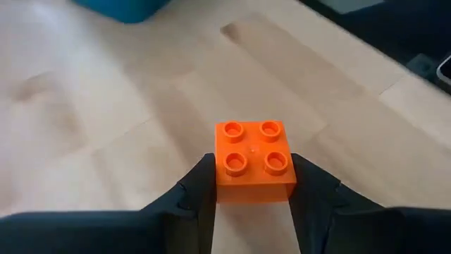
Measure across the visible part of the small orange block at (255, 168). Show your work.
Real size ≈ 3.5 cm
Edges: (254, 122), (256, 202)
Apparent size = √((256 − 254)² + (202 − 122)²) = 80 px
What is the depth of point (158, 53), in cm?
19.5
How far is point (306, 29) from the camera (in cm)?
21.1
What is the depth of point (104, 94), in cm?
17.3
